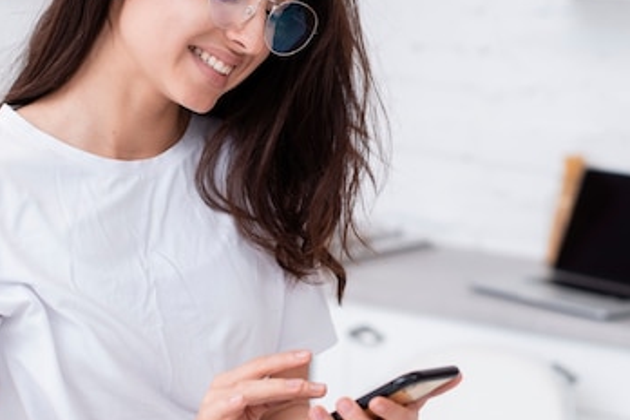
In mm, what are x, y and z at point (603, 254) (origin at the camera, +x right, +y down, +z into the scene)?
(654, 100, 3299)

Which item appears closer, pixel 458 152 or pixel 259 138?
pixel 259 138

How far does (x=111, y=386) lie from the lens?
1449 mm

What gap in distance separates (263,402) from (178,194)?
357 mm

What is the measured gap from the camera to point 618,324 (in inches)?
115

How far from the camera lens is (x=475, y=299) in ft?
10.3

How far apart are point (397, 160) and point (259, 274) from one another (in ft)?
7.42

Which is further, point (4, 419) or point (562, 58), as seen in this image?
point (562, 58)

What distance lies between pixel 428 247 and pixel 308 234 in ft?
7.08

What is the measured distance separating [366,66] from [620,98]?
1.95 m

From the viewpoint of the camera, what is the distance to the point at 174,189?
158 cm

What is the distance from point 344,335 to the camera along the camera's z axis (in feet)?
10.7

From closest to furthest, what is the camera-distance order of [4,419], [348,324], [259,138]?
[4,419] → [259,138] → [348,324]

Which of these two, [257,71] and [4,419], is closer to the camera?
[4,419]

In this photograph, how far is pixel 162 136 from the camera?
159 cm

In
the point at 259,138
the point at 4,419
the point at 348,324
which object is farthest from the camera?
the point at 348,324

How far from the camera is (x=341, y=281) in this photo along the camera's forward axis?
5.63 feet

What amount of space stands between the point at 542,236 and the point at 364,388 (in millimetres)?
714

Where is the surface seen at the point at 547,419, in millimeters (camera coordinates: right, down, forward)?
(430, 386, 2697)

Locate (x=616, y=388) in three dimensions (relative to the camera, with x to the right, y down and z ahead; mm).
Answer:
(609, 360, 2948)

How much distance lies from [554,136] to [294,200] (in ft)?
6.70

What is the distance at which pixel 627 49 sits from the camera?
11.5ft

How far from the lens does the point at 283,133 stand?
1.69 meters
